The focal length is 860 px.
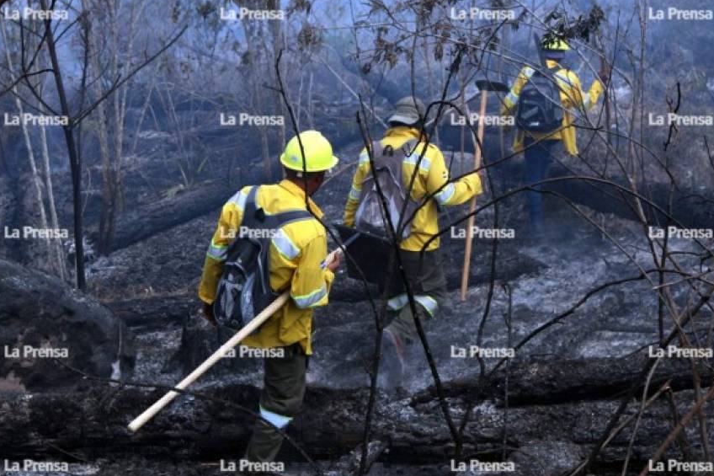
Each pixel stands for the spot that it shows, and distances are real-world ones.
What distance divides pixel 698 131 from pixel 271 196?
701cm

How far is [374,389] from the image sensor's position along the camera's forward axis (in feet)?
7.41

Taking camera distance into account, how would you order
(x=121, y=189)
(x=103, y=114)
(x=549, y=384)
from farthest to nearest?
(x=121, y=189) → (x=103, y=114) → (x=549, y=384)

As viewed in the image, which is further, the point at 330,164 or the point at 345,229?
the point at 345,229

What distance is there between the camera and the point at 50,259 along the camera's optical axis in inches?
279

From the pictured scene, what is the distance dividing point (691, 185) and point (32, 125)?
8.17m

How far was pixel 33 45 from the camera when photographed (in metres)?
6.83

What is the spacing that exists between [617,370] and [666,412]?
309 millimetres

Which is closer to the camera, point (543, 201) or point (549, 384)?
point (549, 384)

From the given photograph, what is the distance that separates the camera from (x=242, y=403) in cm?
454

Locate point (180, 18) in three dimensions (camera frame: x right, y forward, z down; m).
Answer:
(-2.32, 11.32, -2.88)

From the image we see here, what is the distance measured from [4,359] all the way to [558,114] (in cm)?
489

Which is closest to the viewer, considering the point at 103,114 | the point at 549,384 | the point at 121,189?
the point at 549,384

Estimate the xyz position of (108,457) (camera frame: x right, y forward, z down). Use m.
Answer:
(-1.25, 4.33, 1.11)

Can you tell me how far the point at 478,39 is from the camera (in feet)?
16.5

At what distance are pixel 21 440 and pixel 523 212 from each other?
18.3ft

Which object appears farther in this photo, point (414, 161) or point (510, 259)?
point (510, 259)

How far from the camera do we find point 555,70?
23.7 ft

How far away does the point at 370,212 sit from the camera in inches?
225

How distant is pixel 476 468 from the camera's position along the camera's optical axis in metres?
3.81

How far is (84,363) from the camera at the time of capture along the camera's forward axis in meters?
5.56

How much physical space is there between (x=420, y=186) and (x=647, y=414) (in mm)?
2125

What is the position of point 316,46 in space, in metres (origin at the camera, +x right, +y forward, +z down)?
(-0.40, 8.36, -1.86)
